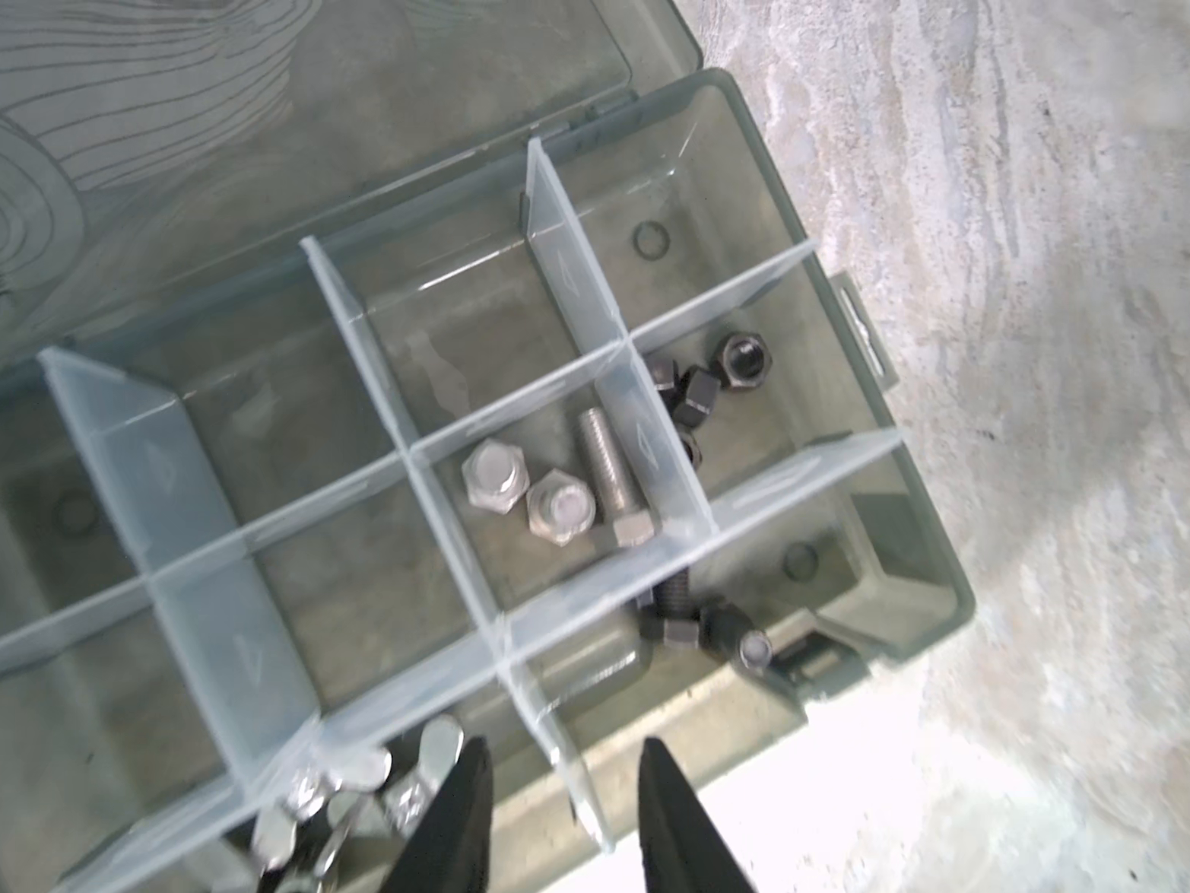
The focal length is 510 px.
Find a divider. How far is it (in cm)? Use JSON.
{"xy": [240, 632], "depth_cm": 16.3}
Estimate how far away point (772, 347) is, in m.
0.21
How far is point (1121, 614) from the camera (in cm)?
23.4
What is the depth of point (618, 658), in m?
0.20
